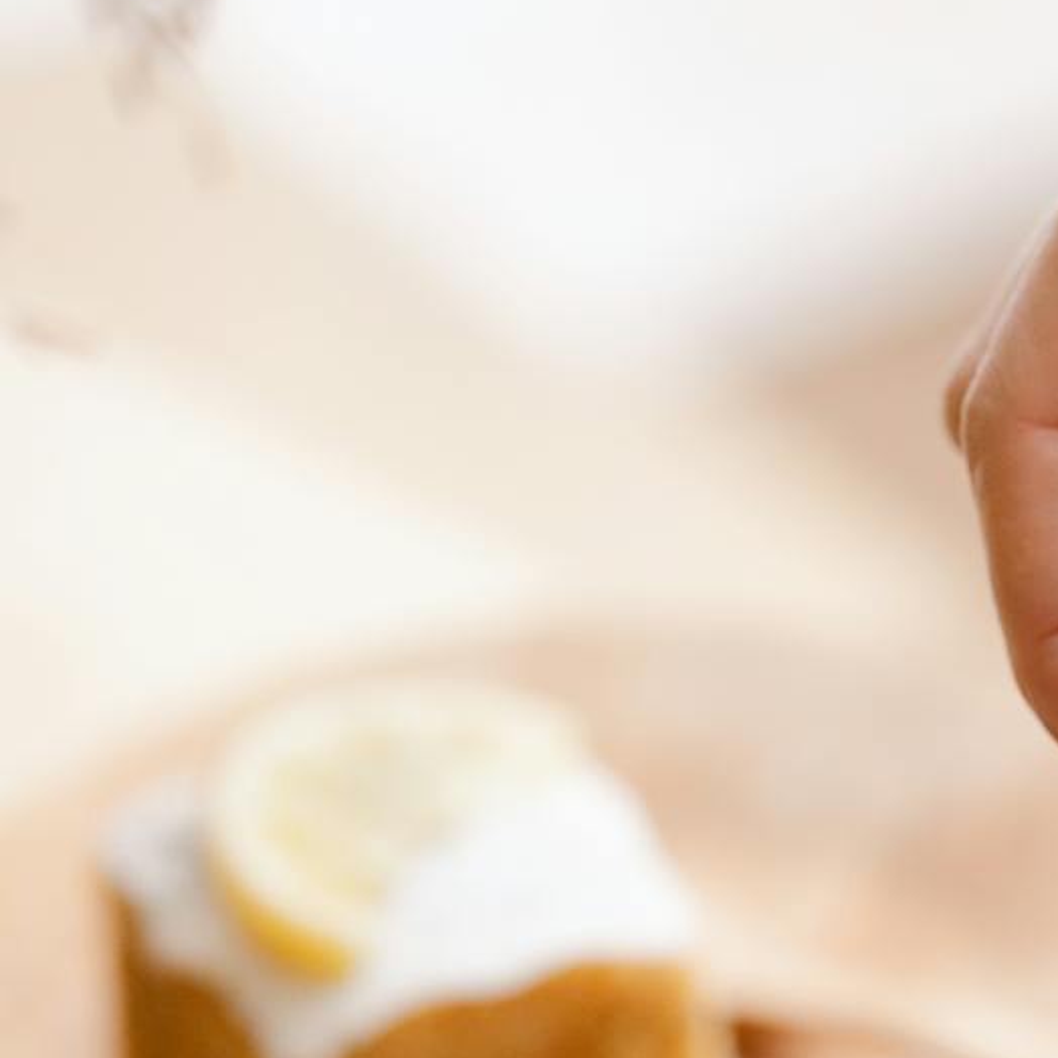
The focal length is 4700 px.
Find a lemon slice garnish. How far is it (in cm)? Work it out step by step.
Pixel: (364, 802)
Edges: (219, 893), (544, 699)
Size in pixels = √((544 - 219)² + (893 - 699)²) = 378 px
Actual size ≈ 4.9 cm
Distance = focal length × actual size / size in pixels = 4700 × 4.9 / 378 = 60.9 cm
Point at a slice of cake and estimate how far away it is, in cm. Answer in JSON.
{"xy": [400, 1016], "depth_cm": 60.5}
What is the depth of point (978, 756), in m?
0.70
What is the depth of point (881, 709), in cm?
70.1
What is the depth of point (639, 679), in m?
0.71
